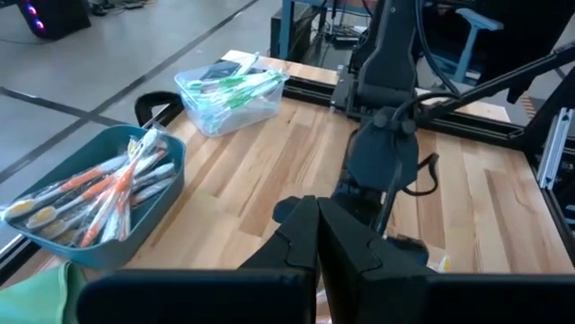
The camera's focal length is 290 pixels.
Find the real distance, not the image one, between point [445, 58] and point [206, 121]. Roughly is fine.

161 centimeters

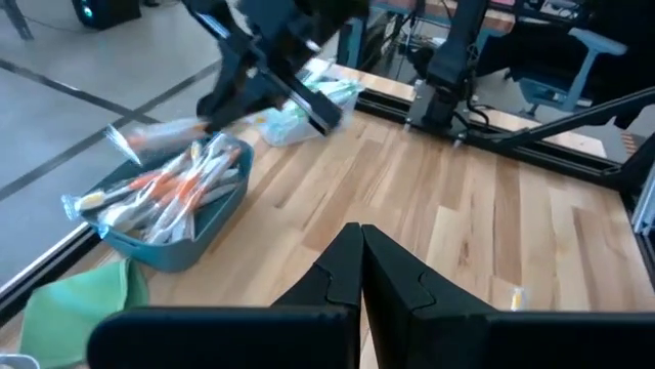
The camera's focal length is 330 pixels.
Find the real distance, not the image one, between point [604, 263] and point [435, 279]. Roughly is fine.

61 centimeters

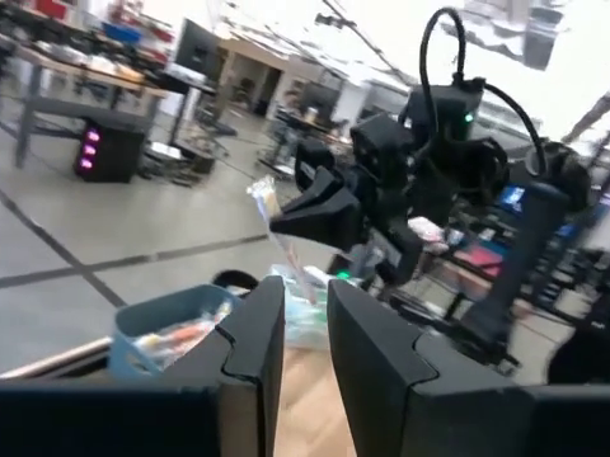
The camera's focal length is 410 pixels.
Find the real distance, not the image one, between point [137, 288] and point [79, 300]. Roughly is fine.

37 centimeters

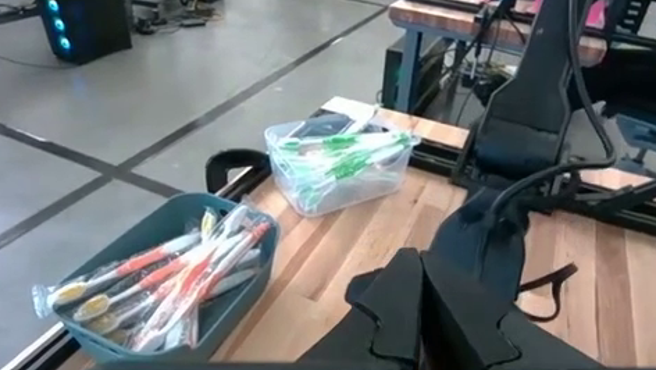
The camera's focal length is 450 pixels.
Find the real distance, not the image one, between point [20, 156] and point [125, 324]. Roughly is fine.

246 centimeters

